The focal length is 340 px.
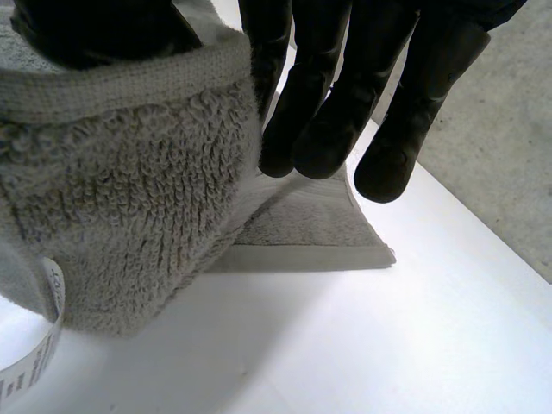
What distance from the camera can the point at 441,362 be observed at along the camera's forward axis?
0.868ft

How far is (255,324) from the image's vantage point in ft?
0.66

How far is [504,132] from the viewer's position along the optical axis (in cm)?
53.8

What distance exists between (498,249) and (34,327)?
599 mm

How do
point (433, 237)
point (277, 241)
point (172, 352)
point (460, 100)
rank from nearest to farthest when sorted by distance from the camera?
point (172, 352)
point (277, 241)
point (433, 237)
point (460, 100)

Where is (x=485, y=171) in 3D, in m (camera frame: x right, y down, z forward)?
(0.357, -0.056, 0.568)

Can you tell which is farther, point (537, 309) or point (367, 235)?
point (537, 309)

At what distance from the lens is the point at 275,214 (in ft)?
0.92

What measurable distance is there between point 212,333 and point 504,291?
409 mm

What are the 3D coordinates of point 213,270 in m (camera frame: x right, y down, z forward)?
(-0.037, 0.041, 0.211)

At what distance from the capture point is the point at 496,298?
1.302ft

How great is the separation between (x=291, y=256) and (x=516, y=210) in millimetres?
491

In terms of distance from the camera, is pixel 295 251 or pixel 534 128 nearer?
pixel 295 251

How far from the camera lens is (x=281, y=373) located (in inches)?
7.41

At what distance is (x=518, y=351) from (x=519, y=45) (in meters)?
0.44

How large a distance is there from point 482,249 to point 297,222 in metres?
0.35

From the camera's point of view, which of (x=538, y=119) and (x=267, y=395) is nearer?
(x=267, y=395)

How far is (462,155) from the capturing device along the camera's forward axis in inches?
22.91

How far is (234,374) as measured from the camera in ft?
0.57

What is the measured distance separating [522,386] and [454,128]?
1.355ft

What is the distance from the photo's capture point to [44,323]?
0.15m

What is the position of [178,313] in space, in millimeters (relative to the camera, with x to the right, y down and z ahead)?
(-51, 58, 181)

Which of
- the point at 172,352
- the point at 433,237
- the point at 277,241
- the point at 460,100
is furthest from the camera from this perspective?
the point at 460,100
